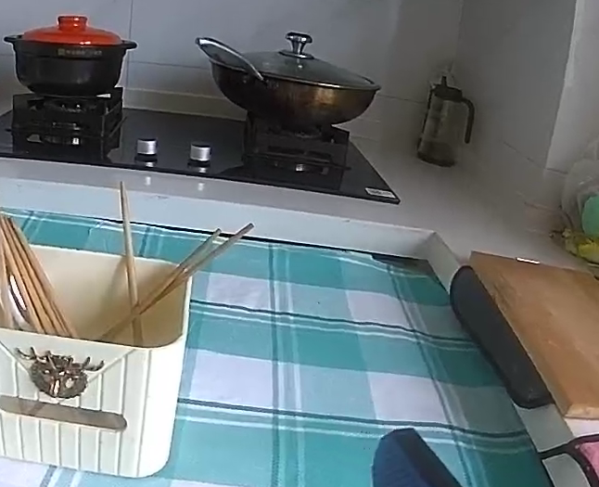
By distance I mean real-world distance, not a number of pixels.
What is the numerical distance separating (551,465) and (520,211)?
0.626 m

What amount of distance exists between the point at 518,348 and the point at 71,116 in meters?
0.831

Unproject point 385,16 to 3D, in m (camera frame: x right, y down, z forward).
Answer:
(0.229, -0.531, 1.282)

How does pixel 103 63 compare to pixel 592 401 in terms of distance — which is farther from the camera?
pixel 103 63

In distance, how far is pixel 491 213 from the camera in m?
1.005

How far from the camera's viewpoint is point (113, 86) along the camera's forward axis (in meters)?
1.020

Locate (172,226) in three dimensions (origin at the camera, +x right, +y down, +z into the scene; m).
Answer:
(-0.182, -0.024, 0.801)

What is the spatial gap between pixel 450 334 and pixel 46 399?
19.91 inches

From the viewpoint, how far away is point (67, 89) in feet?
3.107

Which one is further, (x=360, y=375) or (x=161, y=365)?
(x=360, y=375)

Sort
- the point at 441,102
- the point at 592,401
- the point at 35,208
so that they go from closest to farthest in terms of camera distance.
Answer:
the point at 592,401
the point at 35,208
the point at 441,102

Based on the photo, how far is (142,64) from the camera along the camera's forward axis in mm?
1253

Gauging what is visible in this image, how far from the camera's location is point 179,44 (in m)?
1.249

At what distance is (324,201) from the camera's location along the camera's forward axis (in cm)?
88.0

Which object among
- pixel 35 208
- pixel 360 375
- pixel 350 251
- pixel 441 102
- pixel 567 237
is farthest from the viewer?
pixel 441 102

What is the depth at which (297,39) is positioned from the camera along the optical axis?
102.3 cm

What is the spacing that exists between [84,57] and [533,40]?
32.91 inches

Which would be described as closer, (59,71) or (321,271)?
(321,271)

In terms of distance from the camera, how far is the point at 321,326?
0.656 metres

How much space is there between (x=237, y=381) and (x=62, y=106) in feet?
2.268

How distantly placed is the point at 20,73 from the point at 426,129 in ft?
2.901

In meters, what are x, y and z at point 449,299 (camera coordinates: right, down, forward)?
(0.215, 0.075, 0.789)

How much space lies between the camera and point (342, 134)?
1042mm
